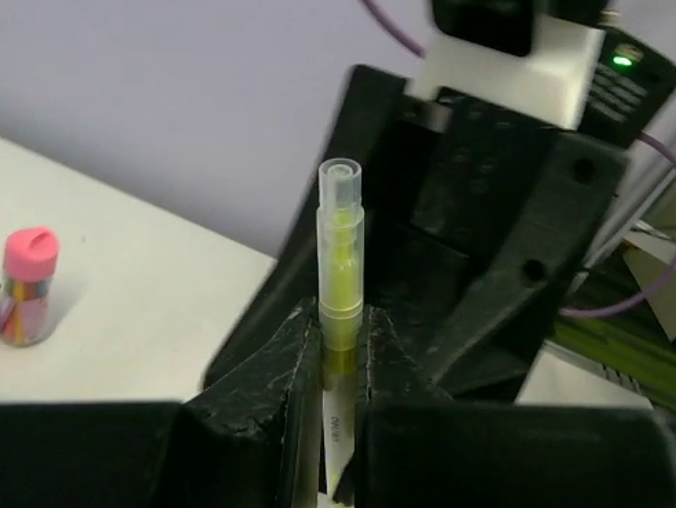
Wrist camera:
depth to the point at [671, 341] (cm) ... 276
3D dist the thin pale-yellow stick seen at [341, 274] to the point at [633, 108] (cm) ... 17
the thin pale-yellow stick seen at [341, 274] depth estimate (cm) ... 12
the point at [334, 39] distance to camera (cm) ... 68
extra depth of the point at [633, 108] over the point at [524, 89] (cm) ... 4
